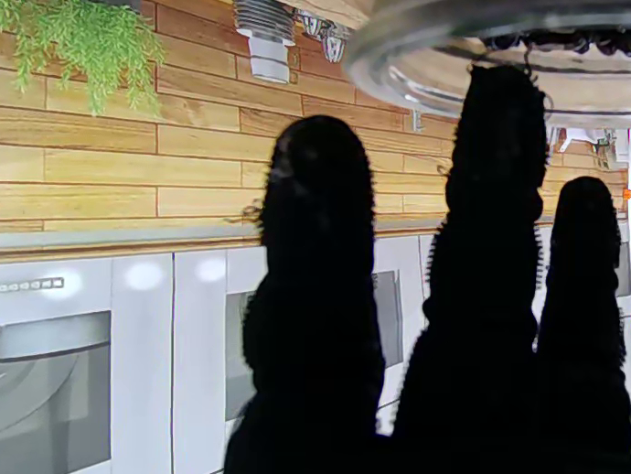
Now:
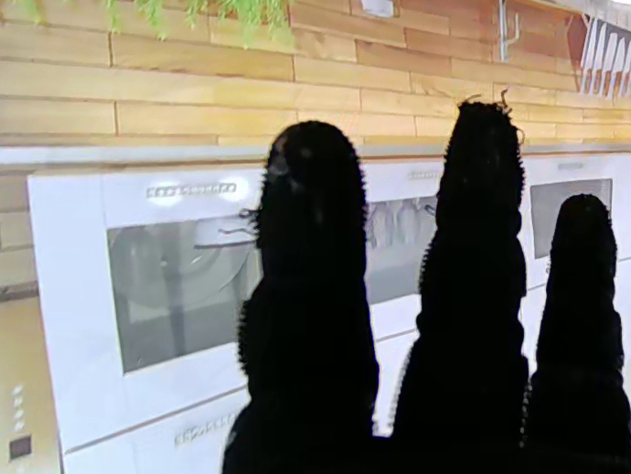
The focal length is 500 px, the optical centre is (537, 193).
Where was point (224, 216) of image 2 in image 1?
[46, 318]
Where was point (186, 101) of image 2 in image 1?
[2, 178]
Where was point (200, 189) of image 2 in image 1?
[12, 287]
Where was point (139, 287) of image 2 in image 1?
out of view
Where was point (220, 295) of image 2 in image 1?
[27, 422]
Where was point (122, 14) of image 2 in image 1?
out of view
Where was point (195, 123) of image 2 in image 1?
[13, 204]
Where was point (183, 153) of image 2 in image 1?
out of view
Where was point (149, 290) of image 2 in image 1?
out of view
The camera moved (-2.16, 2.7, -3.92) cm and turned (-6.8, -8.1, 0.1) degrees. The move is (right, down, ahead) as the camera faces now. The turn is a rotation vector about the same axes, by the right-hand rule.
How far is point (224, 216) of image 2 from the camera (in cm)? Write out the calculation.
Same point in image 1: (46, 318)
Lens distortion: too large to triangulate
Estimated depth ≈ 46.7 cm
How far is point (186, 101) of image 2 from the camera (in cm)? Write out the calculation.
Same point in image 1: (2, 178)
Lens distortion: too large to triangulate
Estimated depth ≈ 44.2 cm
